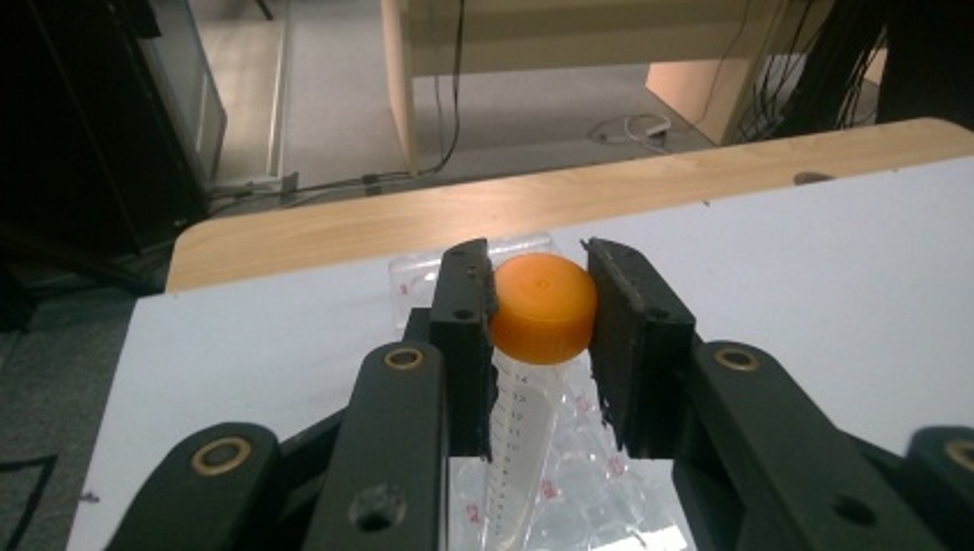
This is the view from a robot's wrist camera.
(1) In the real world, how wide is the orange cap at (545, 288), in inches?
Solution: ~0.7 inches
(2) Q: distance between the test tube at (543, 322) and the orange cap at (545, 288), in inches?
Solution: ~0.4 inches
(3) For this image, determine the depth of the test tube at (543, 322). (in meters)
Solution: ~0.089 meters
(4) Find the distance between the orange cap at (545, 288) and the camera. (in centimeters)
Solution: ~9.6 centimeters
